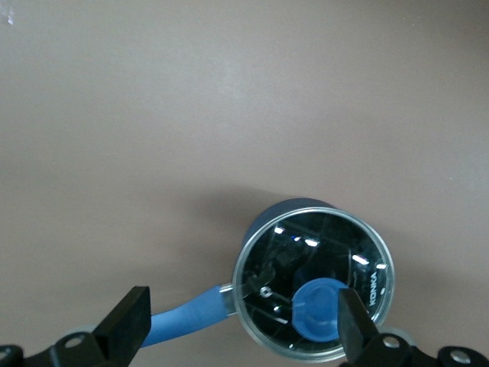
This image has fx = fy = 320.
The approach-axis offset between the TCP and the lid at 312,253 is 174 mm.
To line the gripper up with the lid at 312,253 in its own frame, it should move 61 mm right and 39 mm down.
